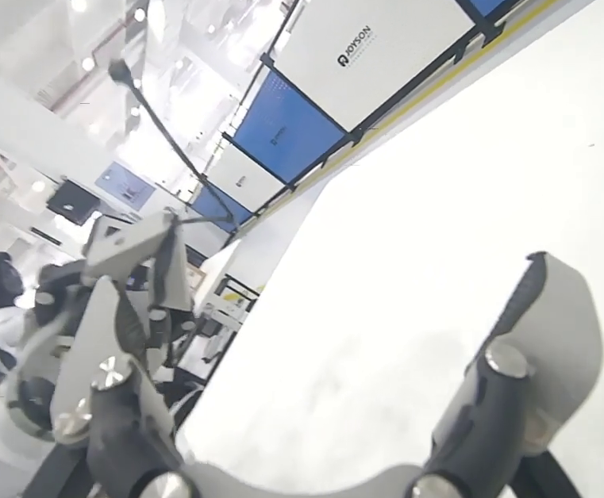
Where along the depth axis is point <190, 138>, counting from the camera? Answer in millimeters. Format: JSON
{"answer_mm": 5380}

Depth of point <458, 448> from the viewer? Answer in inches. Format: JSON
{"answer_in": 2.4}

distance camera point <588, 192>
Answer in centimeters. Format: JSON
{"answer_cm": 21.6}

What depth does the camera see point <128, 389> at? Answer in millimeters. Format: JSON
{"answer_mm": 79}

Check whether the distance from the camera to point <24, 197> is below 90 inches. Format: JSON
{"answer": false}

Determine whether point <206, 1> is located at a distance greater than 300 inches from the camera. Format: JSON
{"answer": false}

